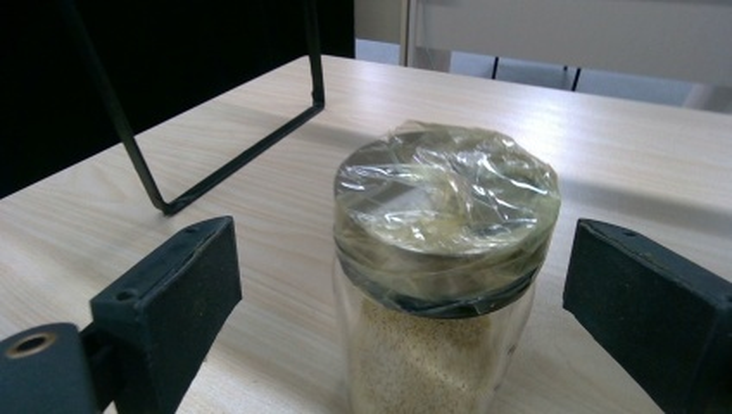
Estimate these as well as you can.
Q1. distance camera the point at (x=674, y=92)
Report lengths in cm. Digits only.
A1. 192.2

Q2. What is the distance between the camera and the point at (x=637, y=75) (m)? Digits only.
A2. 1.280

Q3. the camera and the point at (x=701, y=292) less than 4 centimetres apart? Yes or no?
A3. no

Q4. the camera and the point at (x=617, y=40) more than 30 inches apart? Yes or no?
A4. yes

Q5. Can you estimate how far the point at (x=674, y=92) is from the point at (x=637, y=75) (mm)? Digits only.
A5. 928

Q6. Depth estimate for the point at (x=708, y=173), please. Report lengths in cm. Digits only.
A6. 28.6

